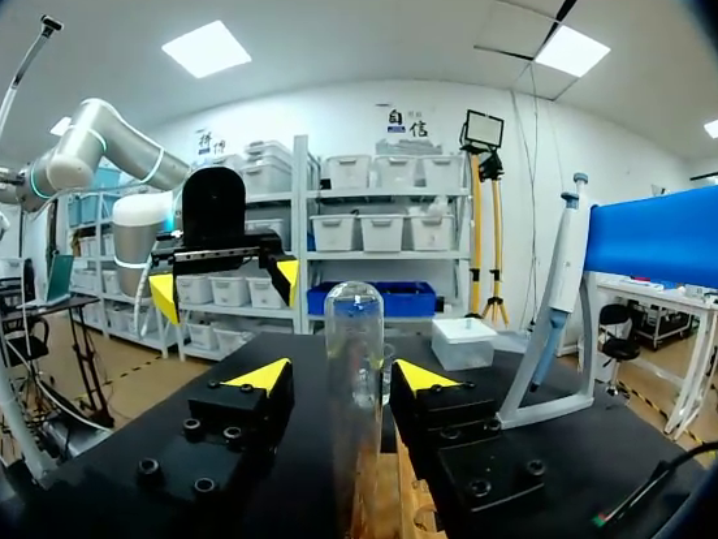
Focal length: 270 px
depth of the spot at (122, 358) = 5.8 feet.
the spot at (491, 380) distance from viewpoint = 1.3 feet.
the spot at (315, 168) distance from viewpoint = 7.0 feet.
